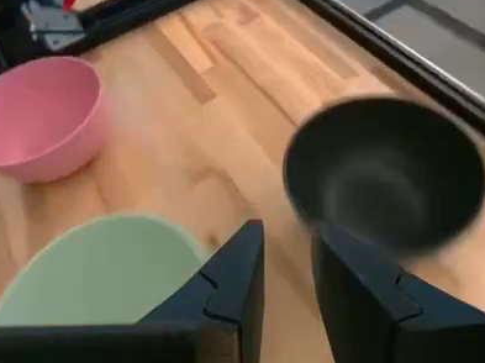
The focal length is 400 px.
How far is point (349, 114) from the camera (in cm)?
35.3
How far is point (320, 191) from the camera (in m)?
0.355
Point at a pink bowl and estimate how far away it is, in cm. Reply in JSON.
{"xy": [31, 129], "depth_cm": 45.6}
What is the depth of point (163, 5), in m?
0.594
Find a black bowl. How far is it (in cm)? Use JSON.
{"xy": [388, 178], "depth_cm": 36.0}
